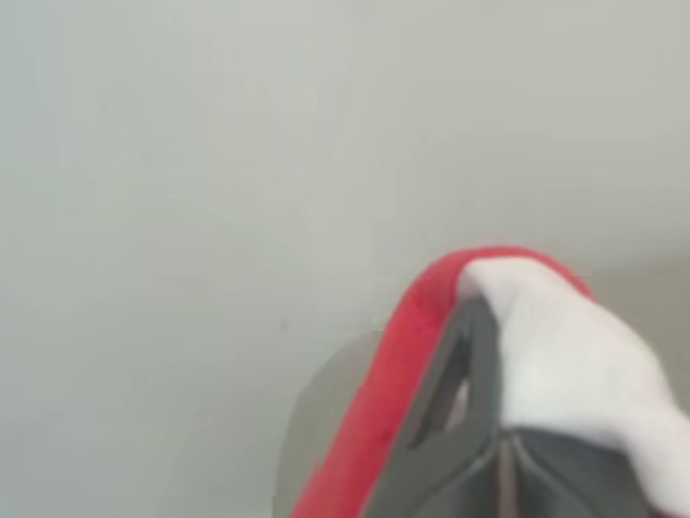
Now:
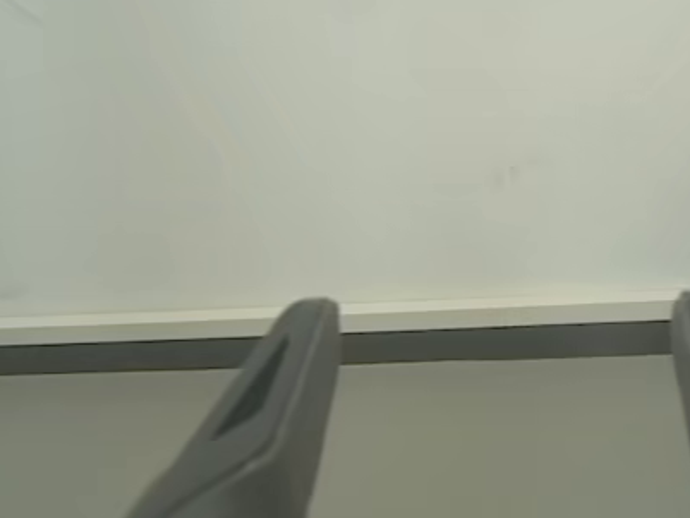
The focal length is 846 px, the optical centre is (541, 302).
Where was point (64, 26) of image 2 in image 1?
out of view
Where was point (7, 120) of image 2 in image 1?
out of view
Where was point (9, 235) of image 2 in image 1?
out of view
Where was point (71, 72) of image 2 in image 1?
out of view
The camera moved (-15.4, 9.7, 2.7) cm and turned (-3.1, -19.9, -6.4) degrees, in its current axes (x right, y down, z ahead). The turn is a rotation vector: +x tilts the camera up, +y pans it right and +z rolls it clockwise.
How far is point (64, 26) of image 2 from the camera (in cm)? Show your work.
Same point in image 1: out of view, so can't triangulate
Depth by eye ≈ 63.0 cm
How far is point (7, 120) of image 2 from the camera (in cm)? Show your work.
Same point in image 1: out of view, so can't triangulate
Depth by eye ≈ 67.5 cm
